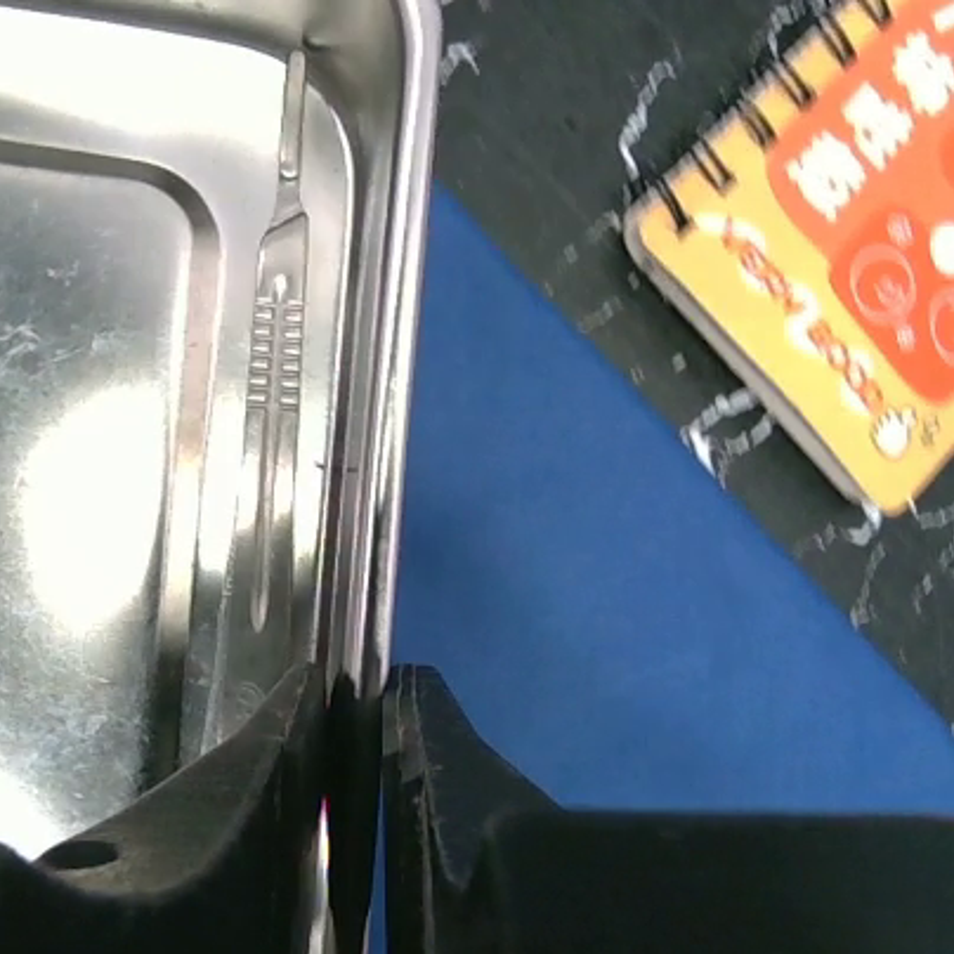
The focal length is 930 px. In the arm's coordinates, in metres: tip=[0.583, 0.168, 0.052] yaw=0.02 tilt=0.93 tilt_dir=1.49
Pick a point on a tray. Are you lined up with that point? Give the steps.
Tray: at (36, 296)
Where the gripper would land, going straight down: (357, 680)
Gap right in the image ≈ -0.056 m
Gap up in the image ≈ 0.067 m
Image right, in the arm's axes = (cos(yaw), sin(yaw)) = (cos(0.02), sin(0.02)) = (1.000, 0.020)
Image up, in the arm's axes = (-sin(yaw), cos(yaw)) = (-0.020, 1.000)
Move = gap right × image right + gap up × image up = -0.056 × (1.000, 0.020) + 0.067 × (-0.020, 1.000) = (-0.057, 0.066) m
Target = tip + move = (0.583, 0.168) + (-0.057, 0.066) = (0.526, 0.234) m
Distance to move = √((-0.057)² + 0.066²) = 0.087 m
Lined up (within 0.02 m)? 0.087 ≥ 0.02, so no
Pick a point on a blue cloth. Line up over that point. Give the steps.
Blue cloth: at (624, 636)
Where the gripper would land, going straight down: (357, 680)
Gap right in the image ≈ 0.055 m
Gap up in the image ≈ 0.006 m
Image right, in the arm's axes = (cos(yaw), sin(yaw)) = (cos(0.02), sin(0.02)) = (1.000, 0.020)
Image up, in the arm's axes = (-sin(yaw), cos(yaw)) = (-0.020, 1.000)
Move = gap right × image right + gap up × image up = 0.055 × (1.000, 0.020) + 0.006 × (-0.020, 1.000) = (0.055, 0.007) m
Target = tip + move = (0.583, 0.168) + (0.055, 0.007) = (0.638, 0.175) m
Distance to move = √(0.055² + 0.007²) = 0.055 m
Already lined up (within 0.02 m)? 0.055 ≥ 0.02, so no
